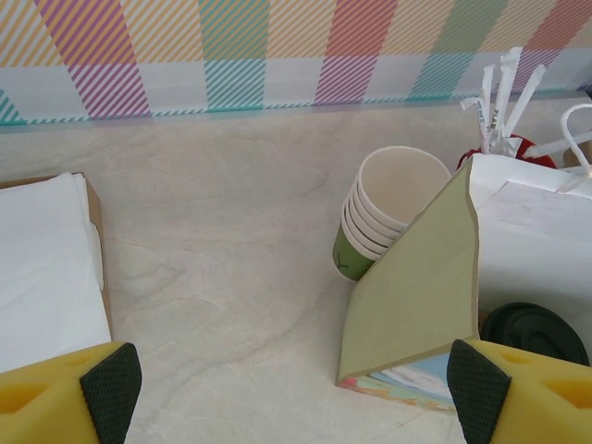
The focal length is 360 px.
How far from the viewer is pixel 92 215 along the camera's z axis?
39.9 cm

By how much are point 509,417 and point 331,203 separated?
1.447 ft

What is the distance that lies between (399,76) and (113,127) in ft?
1.496

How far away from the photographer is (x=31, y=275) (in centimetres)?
34.6

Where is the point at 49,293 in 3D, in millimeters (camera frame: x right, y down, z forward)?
(-228, 67, 340)

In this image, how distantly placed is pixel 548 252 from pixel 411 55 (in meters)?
0.404

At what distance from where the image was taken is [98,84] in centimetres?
49.6

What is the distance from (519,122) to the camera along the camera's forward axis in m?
0.638

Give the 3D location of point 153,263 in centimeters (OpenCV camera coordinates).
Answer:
(-16.4, 4.8, 43.2)

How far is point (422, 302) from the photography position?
0.735 ft

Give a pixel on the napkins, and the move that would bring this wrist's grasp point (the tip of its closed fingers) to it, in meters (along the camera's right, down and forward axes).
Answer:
[47,267], offset (-0.239, 0.008, 0.259)

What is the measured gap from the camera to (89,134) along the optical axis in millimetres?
511

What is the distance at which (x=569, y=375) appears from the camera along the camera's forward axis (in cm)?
7.0

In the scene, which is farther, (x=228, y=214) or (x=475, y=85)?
(x=475, y=85)

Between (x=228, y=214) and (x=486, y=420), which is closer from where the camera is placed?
(x=486, y=420)

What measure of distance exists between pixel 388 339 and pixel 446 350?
0.088m

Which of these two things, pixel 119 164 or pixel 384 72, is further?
pixel 384 72

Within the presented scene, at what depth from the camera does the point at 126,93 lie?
1.702 feet
